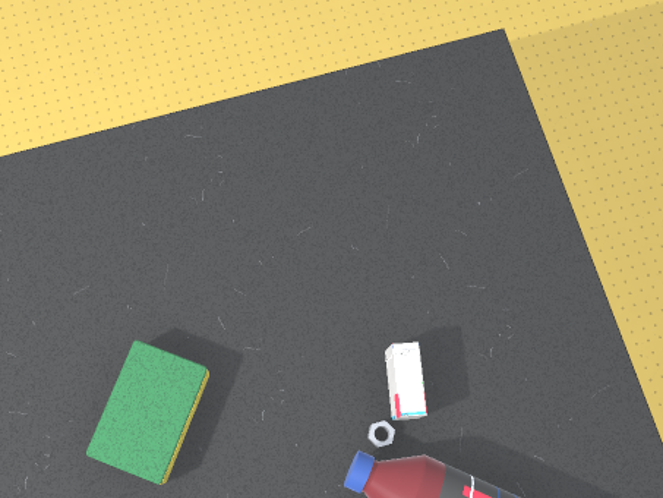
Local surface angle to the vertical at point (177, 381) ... 90 degrees
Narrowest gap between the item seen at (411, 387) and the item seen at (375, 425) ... 0.6 cm
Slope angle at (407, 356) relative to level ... 0 degrees
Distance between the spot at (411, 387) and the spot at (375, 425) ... 4.9 cm
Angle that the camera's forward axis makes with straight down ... 17 degrees
